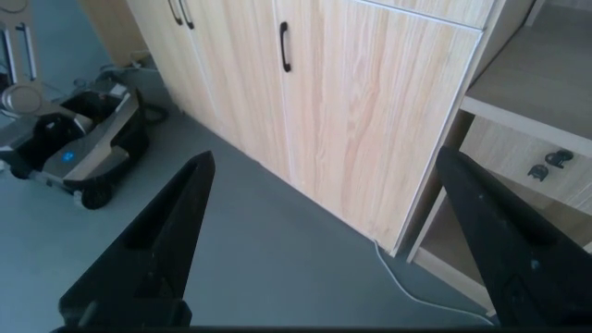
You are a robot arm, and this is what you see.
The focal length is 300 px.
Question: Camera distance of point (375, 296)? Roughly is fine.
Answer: approx. 92cm

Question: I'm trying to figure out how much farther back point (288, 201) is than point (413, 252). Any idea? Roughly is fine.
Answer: approx. 16cm

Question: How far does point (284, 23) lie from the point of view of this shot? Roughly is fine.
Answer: approx. 63cm

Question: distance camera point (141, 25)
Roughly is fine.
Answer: approx. 103cm

